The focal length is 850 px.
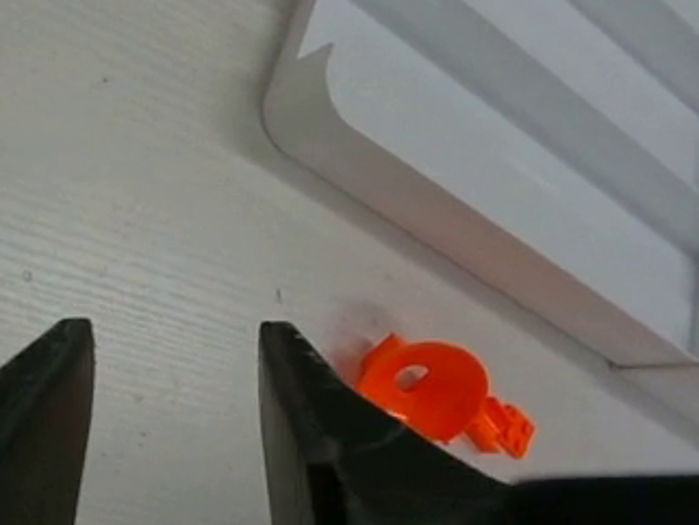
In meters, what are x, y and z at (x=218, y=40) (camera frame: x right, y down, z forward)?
(-0.046, -0.077, 0.290)

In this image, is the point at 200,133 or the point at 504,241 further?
the point at 504,241

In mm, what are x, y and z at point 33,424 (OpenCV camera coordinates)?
(-37, 19, 96)

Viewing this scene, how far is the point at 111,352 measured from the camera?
25.0cm

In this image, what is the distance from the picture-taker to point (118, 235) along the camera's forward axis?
256 millimetres

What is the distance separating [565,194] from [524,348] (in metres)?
0.076

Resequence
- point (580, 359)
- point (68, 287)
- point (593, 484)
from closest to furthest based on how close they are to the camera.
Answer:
1. point (593, 484)
2. point (68, 287)
3. point (580, 359)

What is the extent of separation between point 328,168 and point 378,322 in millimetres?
61

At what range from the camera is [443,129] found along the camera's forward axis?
353mm

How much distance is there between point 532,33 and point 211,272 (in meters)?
0.208

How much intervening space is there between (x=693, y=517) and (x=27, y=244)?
0.749 feet

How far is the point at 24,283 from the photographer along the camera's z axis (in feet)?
0.771

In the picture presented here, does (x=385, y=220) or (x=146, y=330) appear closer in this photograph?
(x=146, y=330)

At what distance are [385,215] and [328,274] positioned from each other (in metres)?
0.035

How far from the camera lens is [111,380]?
24.9cm

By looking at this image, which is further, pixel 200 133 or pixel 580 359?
pixel 580 359

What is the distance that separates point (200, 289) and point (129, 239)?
2.9 cm

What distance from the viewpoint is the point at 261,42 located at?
11.90 inches

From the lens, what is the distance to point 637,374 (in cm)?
39.9

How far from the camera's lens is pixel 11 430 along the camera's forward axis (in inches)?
3.50

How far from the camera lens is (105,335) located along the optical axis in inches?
9.80

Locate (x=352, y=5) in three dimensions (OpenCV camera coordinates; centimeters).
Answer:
(0.0, -10.0, 33.1)

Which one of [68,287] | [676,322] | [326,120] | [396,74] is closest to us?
[68,287]
